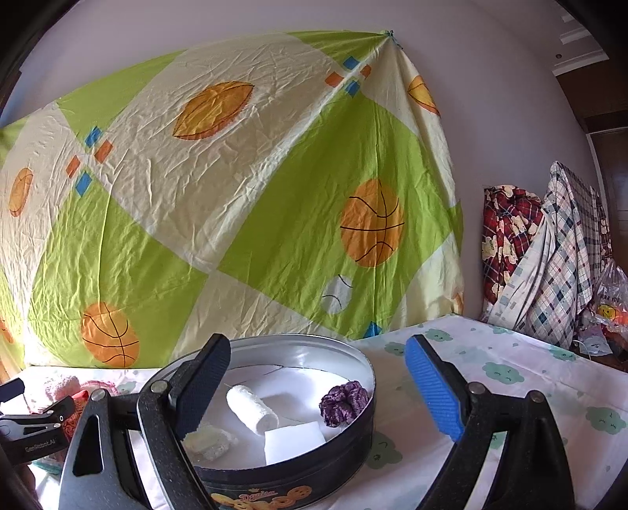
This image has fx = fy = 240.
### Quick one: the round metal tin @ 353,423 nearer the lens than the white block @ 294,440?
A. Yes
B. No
A. Yes

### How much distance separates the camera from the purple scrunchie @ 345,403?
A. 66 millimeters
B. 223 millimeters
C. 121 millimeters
B. 223 millimeters

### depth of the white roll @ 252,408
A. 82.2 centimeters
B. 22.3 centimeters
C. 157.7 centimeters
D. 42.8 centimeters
B. 22.3 centimeters

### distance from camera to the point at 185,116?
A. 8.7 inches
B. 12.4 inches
B. 12.4 inches

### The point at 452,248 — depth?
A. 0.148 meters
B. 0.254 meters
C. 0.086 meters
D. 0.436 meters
D. 0.436 meters

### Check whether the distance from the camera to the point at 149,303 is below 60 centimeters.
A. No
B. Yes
B. Yes

